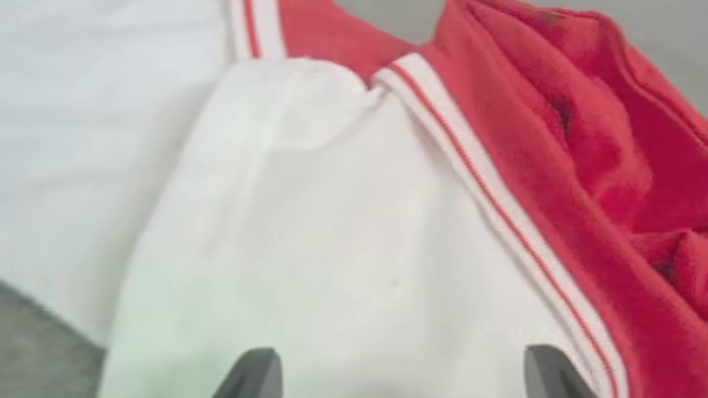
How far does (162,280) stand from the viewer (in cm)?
12.6

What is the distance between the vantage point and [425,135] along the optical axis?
0.178 m

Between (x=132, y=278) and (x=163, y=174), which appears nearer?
(x=132, y=278)

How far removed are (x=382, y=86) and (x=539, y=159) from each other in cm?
5.1

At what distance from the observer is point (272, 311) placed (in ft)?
0.425

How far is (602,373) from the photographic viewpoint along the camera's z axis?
14.0 cm

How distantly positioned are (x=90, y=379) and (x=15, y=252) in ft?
0.102

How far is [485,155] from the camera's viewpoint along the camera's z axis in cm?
17.7

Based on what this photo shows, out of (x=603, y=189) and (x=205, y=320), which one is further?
(x=603, y=189)

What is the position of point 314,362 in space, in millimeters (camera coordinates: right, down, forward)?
(-8, 34, 126)

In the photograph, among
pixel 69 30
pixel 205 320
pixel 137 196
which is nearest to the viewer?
pixel 205 320

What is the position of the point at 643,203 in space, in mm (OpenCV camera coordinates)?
(96, 1, 198)

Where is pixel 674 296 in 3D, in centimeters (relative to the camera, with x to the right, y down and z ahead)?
(8.6, 2.5, 15.5)

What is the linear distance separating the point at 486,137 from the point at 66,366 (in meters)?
0.124

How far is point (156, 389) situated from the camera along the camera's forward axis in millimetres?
118

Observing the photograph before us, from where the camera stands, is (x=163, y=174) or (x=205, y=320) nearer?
(x=205, y=320)

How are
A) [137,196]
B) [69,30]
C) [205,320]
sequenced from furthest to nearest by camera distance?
[69,30] > [137,196] > [205,320]

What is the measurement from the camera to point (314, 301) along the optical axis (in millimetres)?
133

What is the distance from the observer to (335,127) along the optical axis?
171 mm

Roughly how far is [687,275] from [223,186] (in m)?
0.128

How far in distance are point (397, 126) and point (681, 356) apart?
0.099 metres

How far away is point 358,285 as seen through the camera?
0.459 feet
